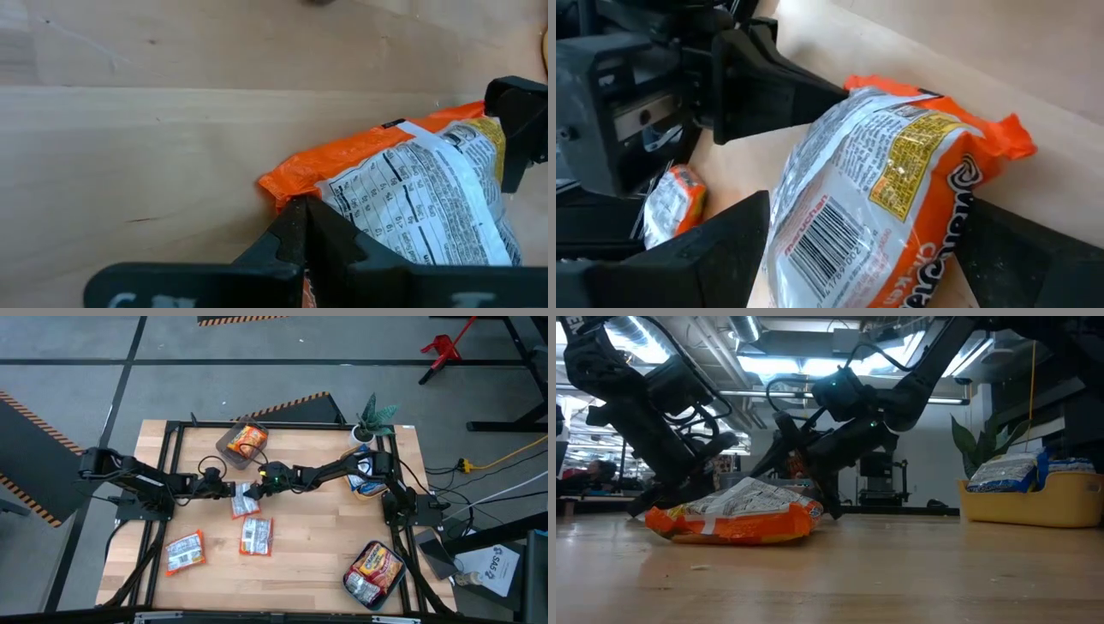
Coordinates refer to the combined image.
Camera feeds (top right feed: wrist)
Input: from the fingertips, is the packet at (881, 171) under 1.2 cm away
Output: No
